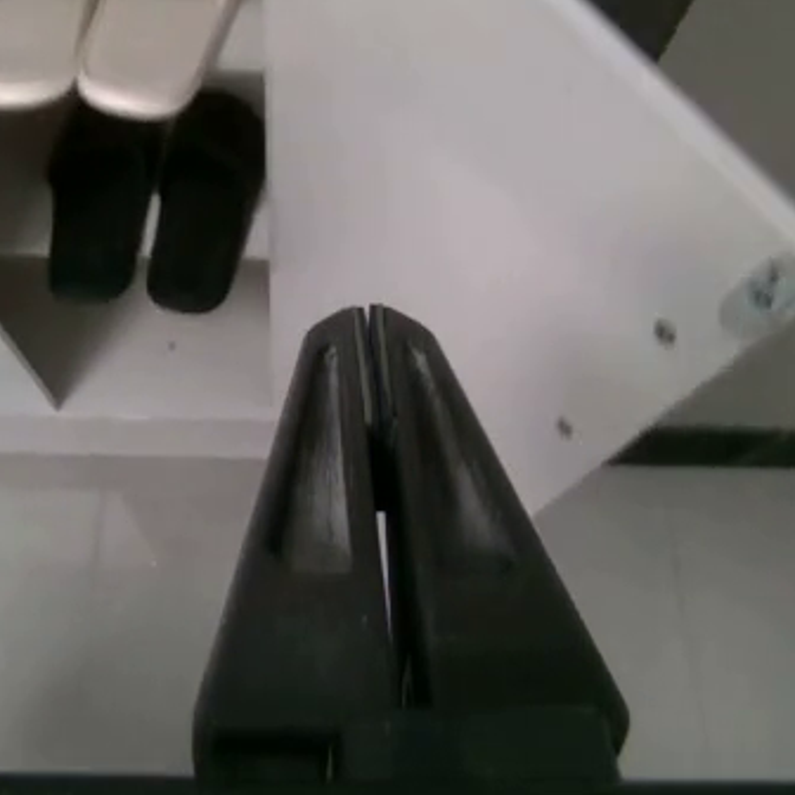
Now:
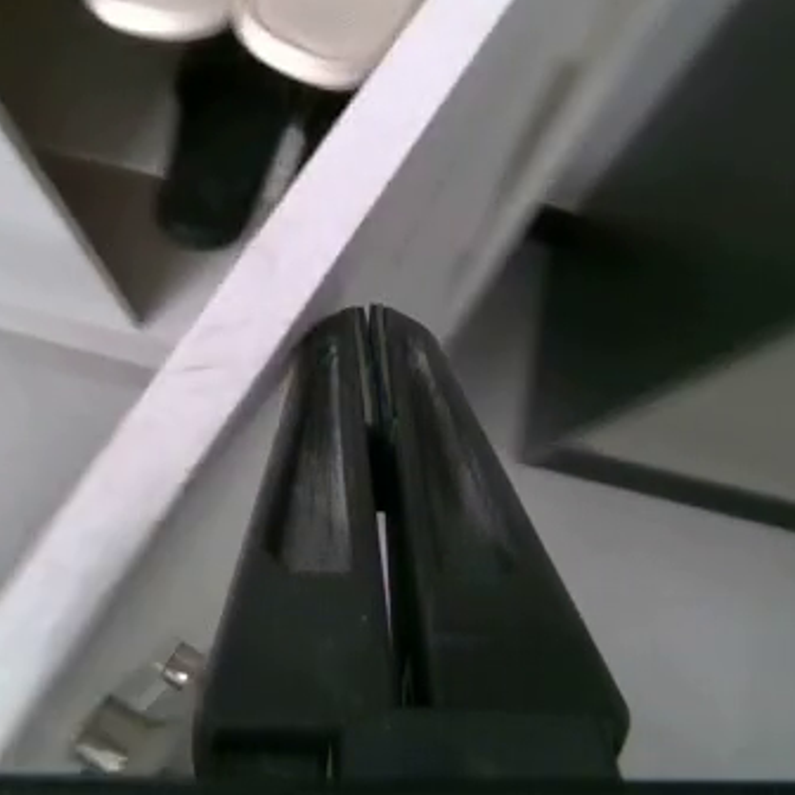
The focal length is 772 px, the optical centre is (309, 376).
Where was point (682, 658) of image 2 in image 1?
[605, 620]
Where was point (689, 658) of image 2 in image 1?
[611, 619]
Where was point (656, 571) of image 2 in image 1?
[564, 548]
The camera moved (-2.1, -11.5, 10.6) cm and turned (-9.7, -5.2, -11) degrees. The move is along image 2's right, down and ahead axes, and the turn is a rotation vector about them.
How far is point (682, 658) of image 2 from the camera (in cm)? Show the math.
Same point in image 1: (605, 620)
Lens distortion: small
Corrected for the turn = (605, 620) rotated by (9.7, 5.2, 11) degrees = (633, 546)
Shift in y = 546 - 658 = -112 px
Pixels from centre = 546 - 376 = 170 px
Depth = (focal length * move down - pixels from centre * move ahead) / shift = (772 * (-11.5) - 170 * 10.6) / (-112) = (-8878 - 1802) / (-112) = -10680 / (-112) = 95.4 cm
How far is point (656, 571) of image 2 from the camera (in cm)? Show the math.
Same point in image 1: (564, 548)
Lens distortion: small
Corrected for the turn = (564, 548) rotated by (9.7, 5.2, 11) degrees = (610, 471)
Shift in y = 471 - 571 = -100 px
Pixels from centre = 471 - 376 = 95 px
Depth = (focal length * move down - pixels from centre * move ahead) / shift = (772 * (-11.5) - 95 * 10.6) / (-100) = (-8878 - 1007) / (-100) = -9885 / (-100) = 98.8 cm
